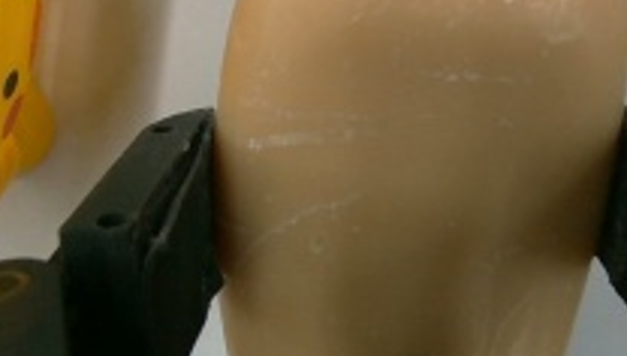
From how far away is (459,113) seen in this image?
76 mm

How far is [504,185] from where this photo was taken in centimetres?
7.9

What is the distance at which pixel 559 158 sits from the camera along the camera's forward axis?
3.14 inches

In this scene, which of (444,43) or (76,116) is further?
(76,116)

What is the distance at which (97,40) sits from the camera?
0.573ft

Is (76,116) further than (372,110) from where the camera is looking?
Yes

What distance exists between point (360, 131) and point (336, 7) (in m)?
0.015

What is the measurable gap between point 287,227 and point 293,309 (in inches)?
0.47

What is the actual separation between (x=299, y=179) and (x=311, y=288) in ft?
0.050

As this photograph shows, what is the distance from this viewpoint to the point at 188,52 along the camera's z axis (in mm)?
174

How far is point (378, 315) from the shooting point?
87mm

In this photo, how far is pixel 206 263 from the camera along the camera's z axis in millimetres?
91

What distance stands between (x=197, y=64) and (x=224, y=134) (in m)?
0.092

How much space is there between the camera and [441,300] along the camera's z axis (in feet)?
0.279

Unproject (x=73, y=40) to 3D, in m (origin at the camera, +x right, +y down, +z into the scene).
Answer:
(-0.063, -0.037, 0.175)

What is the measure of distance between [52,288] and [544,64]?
5.8 centimetres

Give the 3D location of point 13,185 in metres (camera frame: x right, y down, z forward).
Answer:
(-0.082, 0.002, 0.186)

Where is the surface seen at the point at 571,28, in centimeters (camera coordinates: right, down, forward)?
(3.0, -1.7, 7.3)

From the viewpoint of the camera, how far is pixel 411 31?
73mm

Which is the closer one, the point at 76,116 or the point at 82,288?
the point at 82,288
